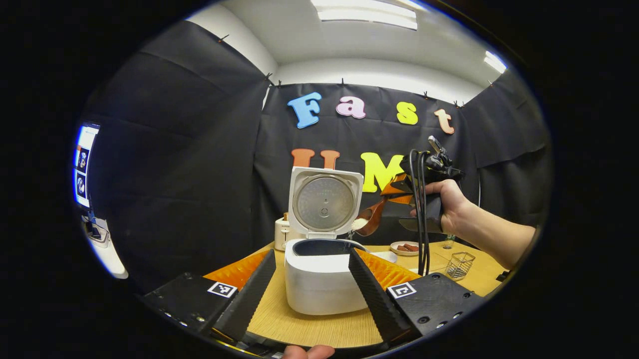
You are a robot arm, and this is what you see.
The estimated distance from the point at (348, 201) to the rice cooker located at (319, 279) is 0.318 m.
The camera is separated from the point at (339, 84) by 1.028 m.
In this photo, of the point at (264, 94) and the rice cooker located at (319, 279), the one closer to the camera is the rice cooker located at (319, 279).
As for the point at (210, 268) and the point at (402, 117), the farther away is the point at (402, 117).
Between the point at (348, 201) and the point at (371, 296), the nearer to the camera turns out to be the point at (371, 296).
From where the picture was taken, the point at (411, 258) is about 0.534 m away.
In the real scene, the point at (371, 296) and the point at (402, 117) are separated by 1.206 m, point to point.
